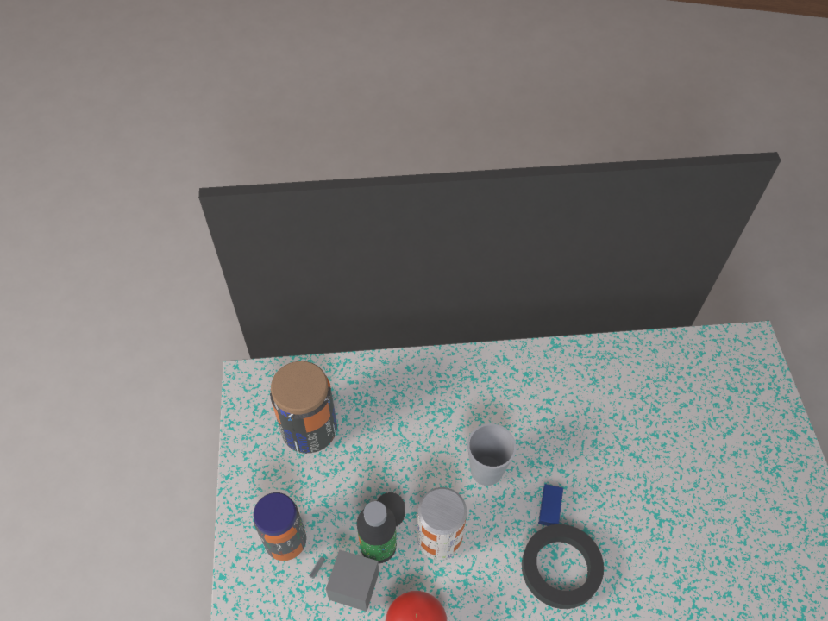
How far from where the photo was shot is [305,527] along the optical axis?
1.188 meters

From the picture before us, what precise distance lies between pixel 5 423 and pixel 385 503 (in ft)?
4.036

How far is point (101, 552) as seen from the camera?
1785 millimetres

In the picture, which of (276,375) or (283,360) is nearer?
(276,375)

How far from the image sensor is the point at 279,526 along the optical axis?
1.064 metres

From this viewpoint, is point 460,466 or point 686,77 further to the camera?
point 686,77

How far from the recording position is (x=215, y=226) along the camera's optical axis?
1.352 m

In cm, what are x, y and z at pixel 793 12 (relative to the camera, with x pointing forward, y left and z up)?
(285.6, -134.8, 105.7)

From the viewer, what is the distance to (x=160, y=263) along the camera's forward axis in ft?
7.319

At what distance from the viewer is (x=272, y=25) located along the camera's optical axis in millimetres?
2811

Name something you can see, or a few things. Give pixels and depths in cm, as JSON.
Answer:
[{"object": "jar", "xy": [304, 406], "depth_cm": 113.5}, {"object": "can", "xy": [441, 523], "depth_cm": 106.8}]

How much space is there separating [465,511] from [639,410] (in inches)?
15.08

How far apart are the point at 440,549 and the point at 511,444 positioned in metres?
0.182

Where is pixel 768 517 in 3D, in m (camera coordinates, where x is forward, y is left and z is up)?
(1.201, -0.528, -0.308)

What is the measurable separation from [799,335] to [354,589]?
1528mm

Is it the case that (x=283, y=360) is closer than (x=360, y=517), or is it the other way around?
(x=360, y=517)

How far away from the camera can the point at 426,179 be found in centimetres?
131.4

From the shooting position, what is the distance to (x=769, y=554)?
1170 millimetres
